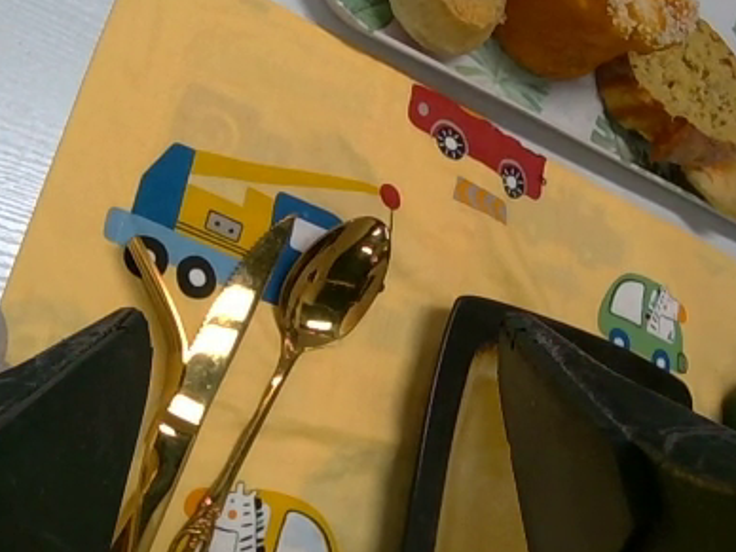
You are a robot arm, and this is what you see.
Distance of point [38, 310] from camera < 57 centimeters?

yes

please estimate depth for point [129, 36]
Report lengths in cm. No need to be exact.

31 centimeters

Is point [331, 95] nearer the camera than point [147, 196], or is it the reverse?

point [147, 196]

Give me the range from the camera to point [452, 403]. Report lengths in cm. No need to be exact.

36 centimeters

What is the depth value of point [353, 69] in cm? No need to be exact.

38 centimeters

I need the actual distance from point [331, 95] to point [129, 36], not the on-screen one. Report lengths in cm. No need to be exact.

10 centimeters

